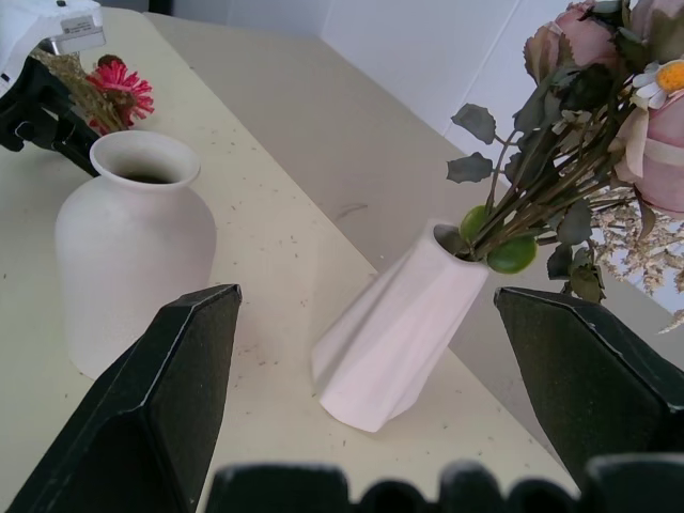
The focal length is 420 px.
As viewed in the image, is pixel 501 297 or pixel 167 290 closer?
pixel 501 297

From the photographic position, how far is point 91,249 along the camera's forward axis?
19.3 centimetres

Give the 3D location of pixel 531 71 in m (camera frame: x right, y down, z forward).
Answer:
(0.087, -0.084, 0.190)

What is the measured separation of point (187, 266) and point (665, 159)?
0.197 m

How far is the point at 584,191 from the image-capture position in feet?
0.584

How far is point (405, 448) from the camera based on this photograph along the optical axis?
0.296 metres

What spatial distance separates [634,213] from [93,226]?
0.237 m

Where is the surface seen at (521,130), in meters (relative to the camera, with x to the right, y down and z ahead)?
(0.083, -0.057, 0.192)

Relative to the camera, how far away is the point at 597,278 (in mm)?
177

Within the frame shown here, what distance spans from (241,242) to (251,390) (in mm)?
151

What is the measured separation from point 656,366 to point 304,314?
0.304 m

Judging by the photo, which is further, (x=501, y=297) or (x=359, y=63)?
(x=359, y=63)

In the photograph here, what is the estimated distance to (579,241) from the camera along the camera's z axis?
0.602 feet

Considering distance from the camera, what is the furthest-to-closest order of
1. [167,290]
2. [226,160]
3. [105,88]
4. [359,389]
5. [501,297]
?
[226,160] → [105,88] → [359,389] → [167,290] → [501,297]

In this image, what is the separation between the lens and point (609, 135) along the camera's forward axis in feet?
0.531

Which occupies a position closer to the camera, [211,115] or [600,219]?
[600,219]

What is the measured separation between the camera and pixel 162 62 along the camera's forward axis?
0.598 m

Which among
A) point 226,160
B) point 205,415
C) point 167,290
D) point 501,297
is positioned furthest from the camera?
point 226,160

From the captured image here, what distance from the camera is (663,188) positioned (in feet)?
0.450

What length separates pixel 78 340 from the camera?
0.233 m

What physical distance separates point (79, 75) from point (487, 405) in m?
0.427

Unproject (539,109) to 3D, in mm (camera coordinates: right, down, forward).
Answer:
(85, -62, 177)

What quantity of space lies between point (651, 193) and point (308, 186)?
39.3 cm
